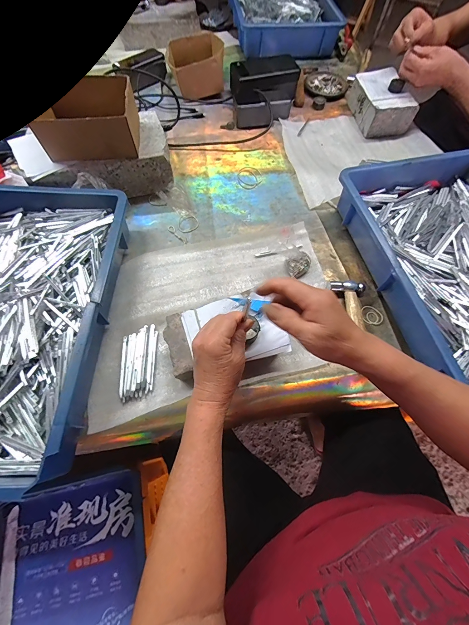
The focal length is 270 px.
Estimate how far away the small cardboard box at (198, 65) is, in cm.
69.5
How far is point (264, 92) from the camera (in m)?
0.610
